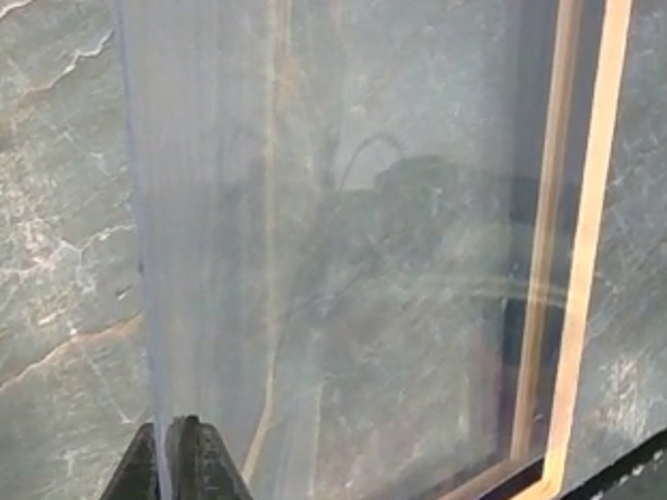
For this image, determine the depth of pixel (603, 89).
A) 22.8 cm
B) 13.6 cm
C) 38.3 cm
C
What's the range from the camera to pixel (590, 177)?
A) 161.3 cm
B) 79.7 cm
C) 326.5 cm
D) 39.4 cm
D
In this picture, how far from the camera is pixel (282, 78)?
A) 56.9 cm
B) 28.1 cm
B
what's the real distance pixel (603, 89) to pixel (590, 177)
A) 5.2 cm
B) 3.5 cm
B
Identify the one closer to the camera: pixel (342, 449) or pixel (612, 280).
A) pixel (342, 449)
B) pixel (612, 280)
A
Give the depth of pixel (526, 372) relative to the camera.
A) 17.4 cm
B) 26.6 cm
C) 40.6 cm
C
quick q: pixel (421, 402) under 49 cm from the cam?
A) Yes
B) No
A
